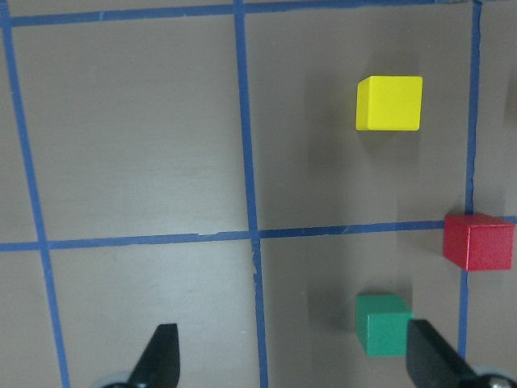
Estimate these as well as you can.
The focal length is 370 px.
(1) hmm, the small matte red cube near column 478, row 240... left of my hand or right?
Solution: Hmm, right.
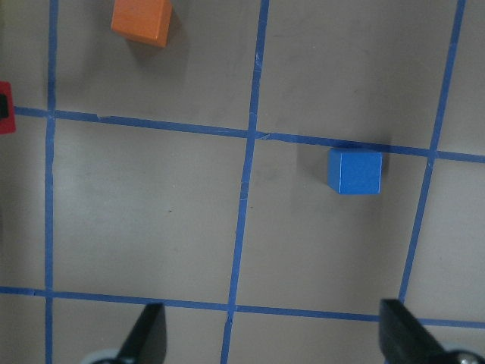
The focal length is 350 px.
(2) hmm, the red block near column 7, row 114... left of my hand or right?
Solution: Hmm, left.
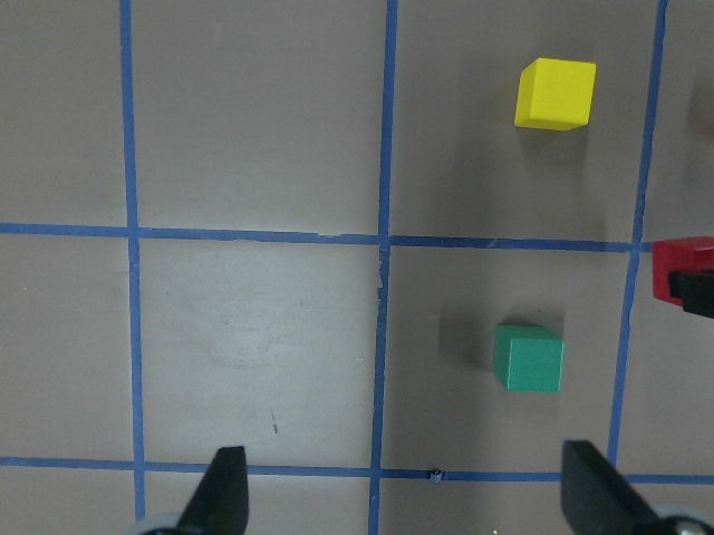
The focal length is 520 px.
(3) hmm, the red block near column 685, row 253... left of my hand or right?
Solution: Hmm, right.
